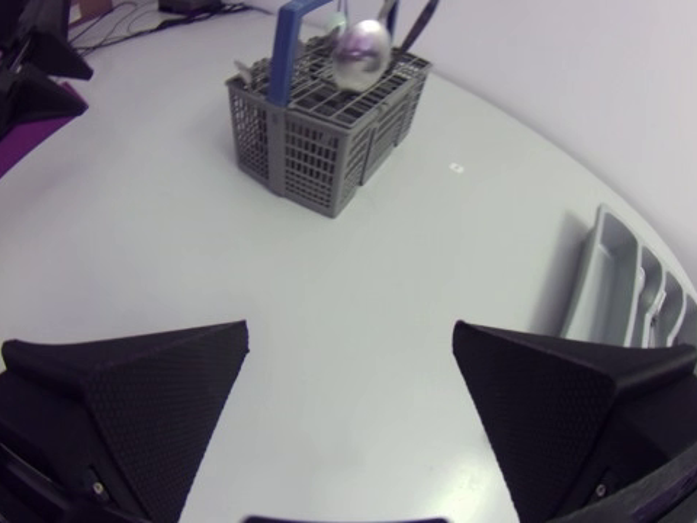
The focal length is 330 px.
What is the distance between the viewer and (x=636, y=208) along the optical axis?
490 millimetres

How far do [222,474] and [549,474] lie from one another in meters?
0.24

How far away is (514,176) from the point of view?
0.45 meters

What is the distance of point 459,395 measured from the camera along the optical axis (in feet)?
0.88

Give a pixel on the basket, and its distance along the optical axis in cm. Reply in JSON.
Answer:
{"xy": [325, 122], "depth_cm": 25.2}

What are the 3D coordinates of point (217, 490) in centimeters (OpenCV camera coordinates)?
(-10.3, 18.1, 19.8)

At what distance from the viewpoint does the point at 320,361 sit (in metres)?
0.27

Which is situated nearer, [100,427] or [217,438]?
[100,427]

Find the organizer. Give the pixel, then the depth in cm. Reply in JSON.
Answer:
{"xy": [629, 292], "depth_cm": 30.1}

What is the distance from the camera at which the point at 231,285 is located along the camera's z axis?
0.29 meters

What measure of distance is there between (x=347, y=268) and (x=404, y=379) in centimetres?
12.0

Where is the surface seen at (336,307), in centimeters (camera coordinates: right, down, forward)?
(-1.1, 4.2, 29.9)

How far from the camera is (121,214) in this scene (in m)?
0.32

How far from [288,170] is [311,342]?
169mm

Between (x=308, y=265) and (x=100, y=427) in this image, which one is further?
(x=308, y=265)

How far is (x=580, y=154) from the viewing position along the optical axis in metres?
0.52

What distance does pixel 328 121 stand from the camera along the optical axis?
0.825 ft

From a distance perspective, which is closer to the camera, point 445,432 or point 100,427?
point 100,427

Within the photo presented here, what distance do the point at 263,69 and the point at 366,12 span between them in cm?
48.8
